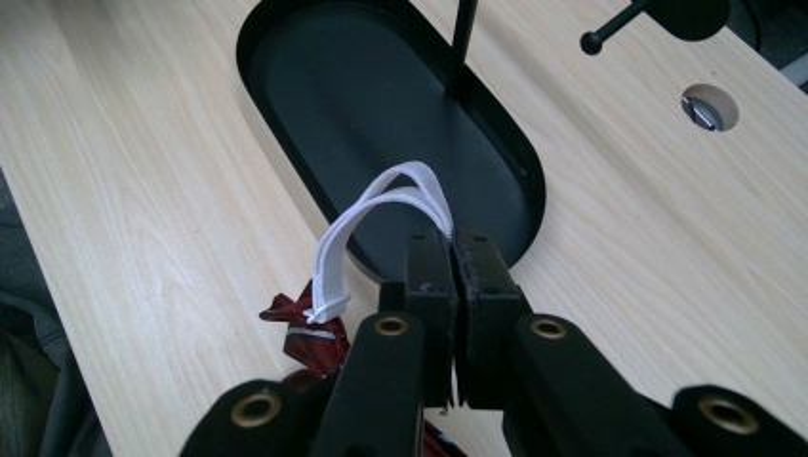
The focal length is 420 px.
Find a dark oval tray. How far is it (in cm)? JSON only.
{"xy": [345, 61], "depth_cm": 35.6}
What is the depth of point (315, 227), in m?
0.307
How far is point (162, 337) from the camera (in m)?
0.277
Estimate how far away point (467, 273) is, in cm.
8.4
